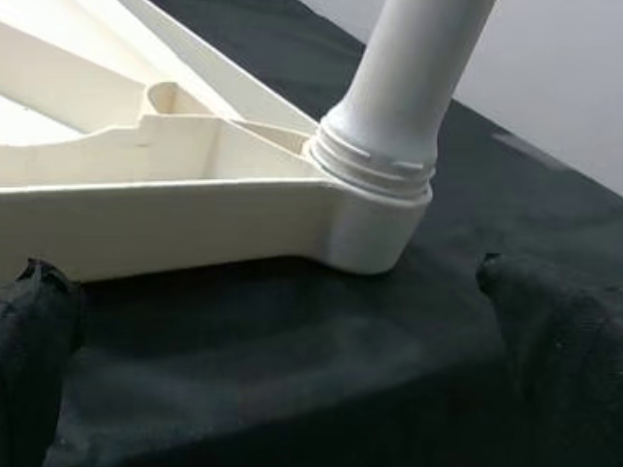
Tell me the distance from the viewpoint to the corner socket @ [370, 224]. (Unit: millimetres) Digits only.
272
Tell me the distance from the viewpoint to the spot at pixel [127, 359]. (Unit: millimetres) Digits only.
200
Tell me the distance from the viewpoint to the spot at pixel [242, 454]. (Unit: millimetres) Digits only.
199
Tell me the distance from the viewpoint to the spot at pixel [516, 288]. (Unit: millimetres) Digits only.
103
